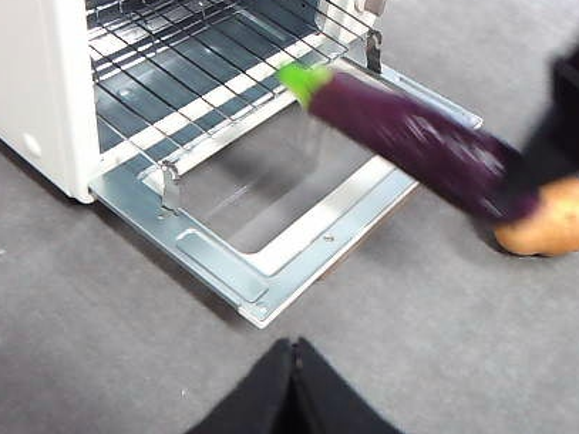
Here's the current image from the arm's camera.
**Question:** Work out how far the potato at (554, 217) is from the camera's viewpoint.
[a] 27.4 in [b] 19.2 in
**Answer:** [b]

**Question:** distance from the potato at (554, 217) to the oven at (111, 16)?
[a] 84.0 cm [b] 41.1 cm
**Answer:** [b]

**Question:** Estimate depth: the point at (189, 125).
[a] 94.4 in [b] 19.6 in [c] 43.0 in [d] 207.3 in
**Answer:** [b]

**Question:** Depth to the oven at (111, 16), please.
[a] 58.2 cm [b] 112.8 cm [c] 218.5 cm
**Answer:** [a]

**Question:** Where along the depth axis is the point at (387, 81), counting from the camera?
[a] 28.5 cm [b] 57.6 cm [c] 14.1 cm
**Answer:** [b]

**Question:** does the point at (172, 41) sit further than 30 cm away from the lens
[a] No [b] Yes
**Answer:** [b]

